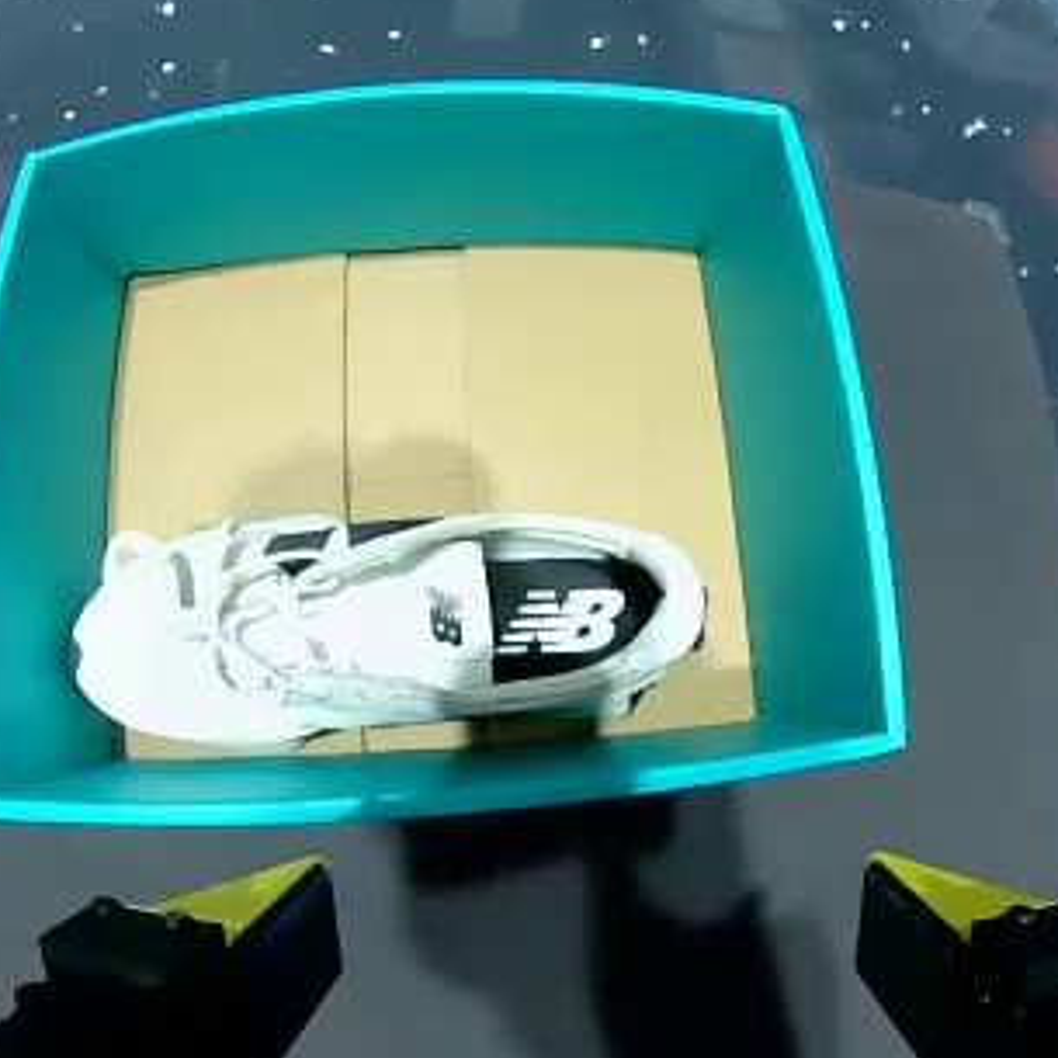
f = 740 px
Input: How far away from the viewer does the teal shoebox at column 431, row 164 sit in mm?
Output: 307 millimeters
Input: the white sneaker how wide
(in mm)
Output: 75 millimeters
